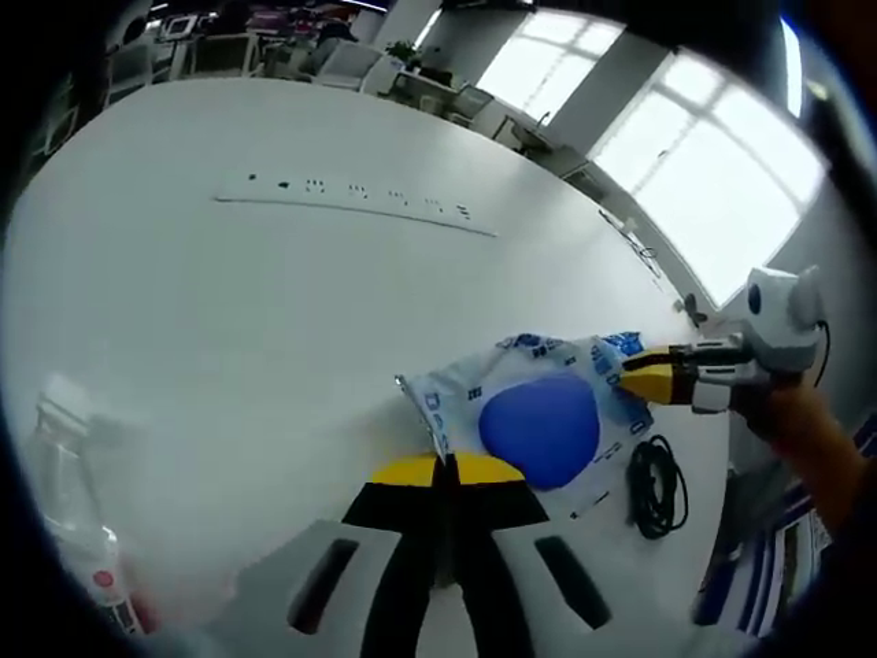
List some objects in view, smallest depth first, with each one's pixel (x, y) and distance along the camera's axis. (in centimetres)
white power strip: [254, 187]; 18.2 cm
black coiled cable: [652, 472]; 21.2 cm
office chair: [470, 100]; 221.1 cm

